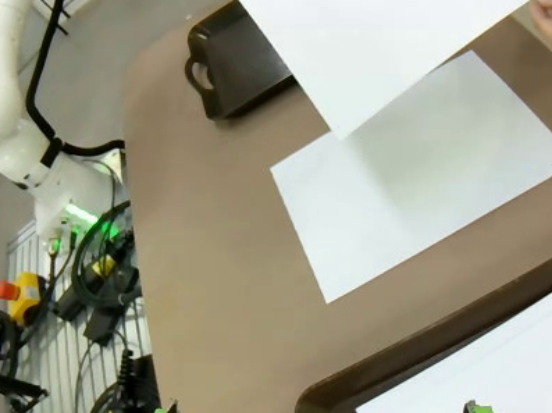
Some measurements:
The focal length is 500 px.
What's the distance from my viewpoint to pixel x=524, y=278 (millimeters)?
390mm or so.

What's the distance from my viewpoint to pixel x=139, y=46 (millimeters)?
3088mm or so.

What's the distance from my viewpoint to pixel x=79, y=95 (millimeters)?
3179mm or so.

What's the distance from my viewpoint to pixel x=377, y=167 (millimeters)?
557mm or so.

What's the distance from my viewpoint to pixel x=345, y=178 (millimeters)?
571mm or so.

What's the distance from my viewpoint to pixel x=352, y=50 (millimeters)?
351mm or so.

